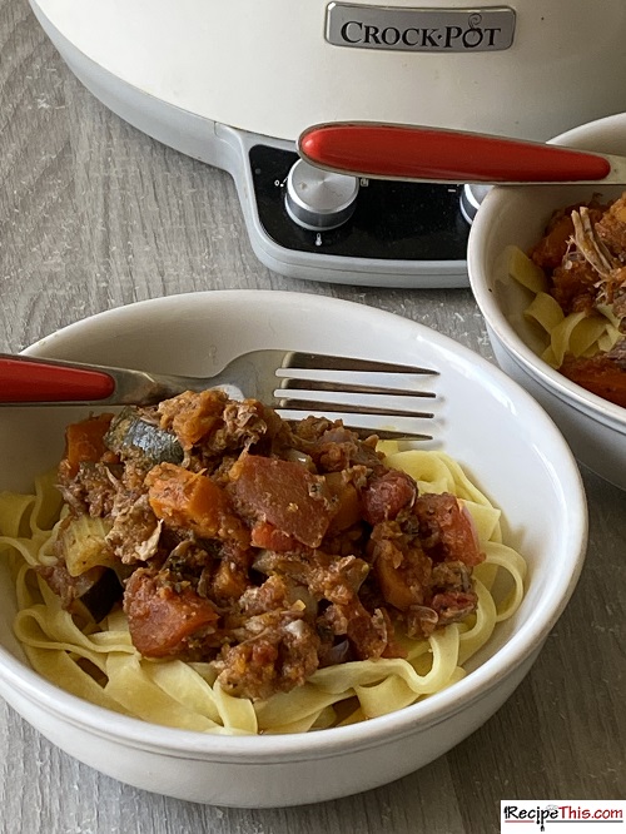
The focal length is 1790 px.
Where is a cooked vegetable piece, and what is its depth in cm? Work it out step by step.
Position in the image: (283, 496)
Endpoints: (233, 466), (328, 525)
Apparent size = √((328 - 233)² + (525 - 466)²) = 112 px
Actual size ≈ 3.2 cm
Depth = focal length × actual size / apparent size = 1790 × 3.2 / 112 = 51.1 cm
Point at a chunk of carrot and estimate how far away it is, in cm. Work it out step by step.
Position in the image: (193, 504)
Endpoints: (148, 475), (248, 537)
Apparent size = √((248 - 148)² + (537 - 475)²) = 118 px
Actual size ≈ 3.4 cm
Depth = focal length × actual size / apparent size = 1790 × 3.4 / 118 = 51.6 cm
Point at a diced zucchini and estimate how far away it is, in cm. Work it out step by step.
Position in the image: (143, 438)
Endpoints: (110, 426), (183, 457)
Apparent size = √((183 - 110)² + (457 - 426)²) = 79 px
Actual size ≈ 2.4 cm
Depth = focal length × actual size / apparent size = 1790 × 2.4 / 79 = 54.4 cm
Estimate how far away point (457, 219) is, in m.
0.684
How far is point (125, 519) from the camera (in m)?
0.516
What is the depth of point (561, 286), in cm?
63.6
